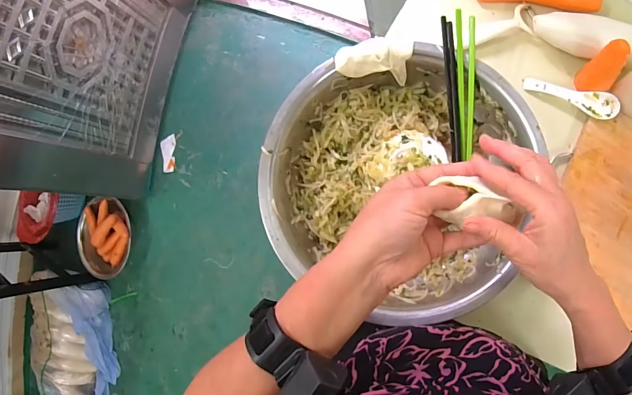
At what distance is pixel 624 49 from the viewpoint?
362 millimetres

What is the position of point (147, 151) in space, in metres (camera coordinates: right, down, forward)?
(-0.631, -0.191, 1.409)

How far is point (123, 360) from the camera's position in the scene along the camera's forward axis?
4.657ft

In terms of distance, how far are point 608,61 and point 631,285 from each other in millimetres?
311

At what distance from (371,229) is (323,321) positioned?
74 mm

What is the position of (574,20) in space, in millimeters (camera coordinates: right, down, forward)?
(318, -257, 420)

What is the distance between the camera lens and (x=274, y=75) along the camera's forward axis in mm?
1356

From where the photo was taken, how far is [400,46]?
44.0cm

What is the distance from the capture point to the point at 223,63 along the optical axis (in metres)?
1.417

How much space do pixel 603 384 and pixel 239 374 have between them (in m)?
0.299

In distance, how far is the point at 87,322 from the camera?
130.1 cm

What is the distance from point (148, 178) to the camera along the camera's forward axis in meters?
1.423

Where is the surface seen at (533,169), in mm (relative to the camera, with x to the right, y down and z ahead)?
(160, -26, 271)

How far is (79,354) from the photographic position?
1.325 meters

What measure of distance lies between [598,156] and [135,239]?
4.827ft

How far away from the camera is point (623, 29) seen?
40.5 cm
